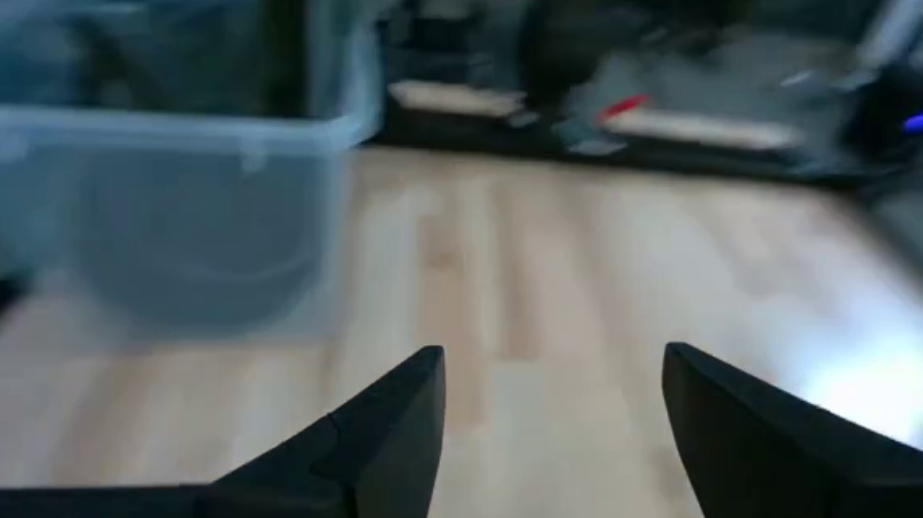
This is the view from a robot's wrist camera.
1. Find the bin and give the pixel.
[176, 186]
